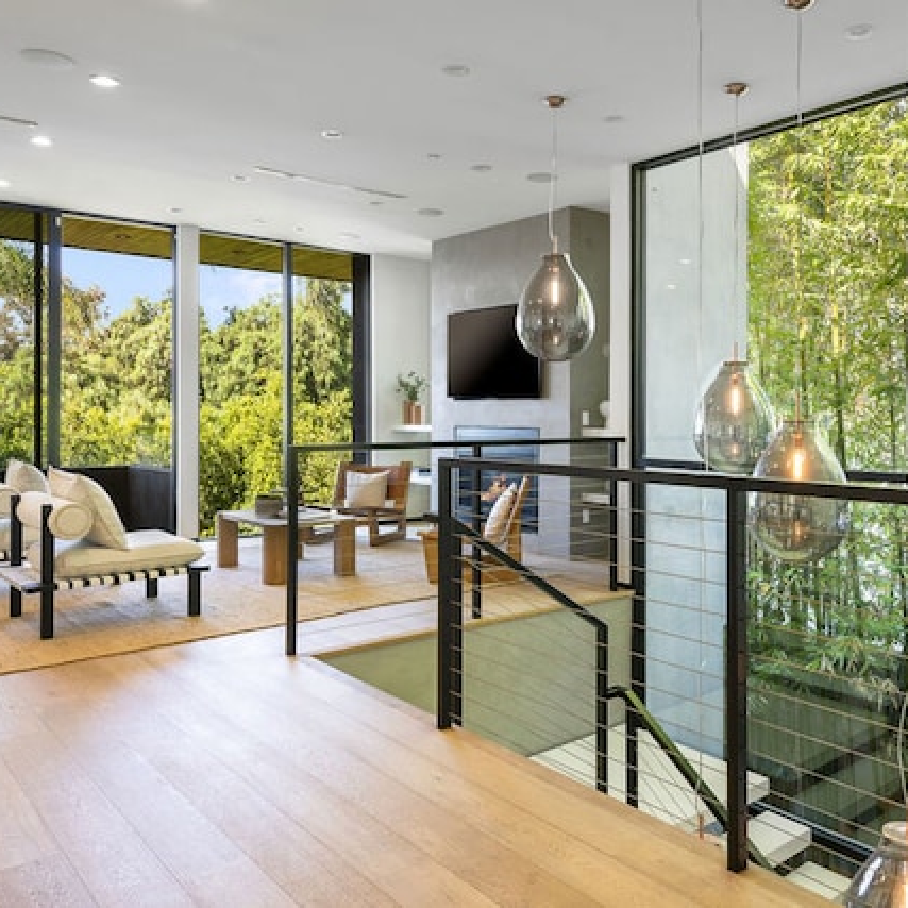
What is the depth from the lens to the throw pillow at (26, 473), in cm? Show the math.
Opposite edges: (5, 477), (45, 477)
Real size parallel to the image plane ~ 25.7 cm
Apparent size = 45 - 5 = 40 px
Focal length ~ 890 px
Depth = focal length * real size / apparent size = 890 * 25.7 / 40 = 571.8 cm
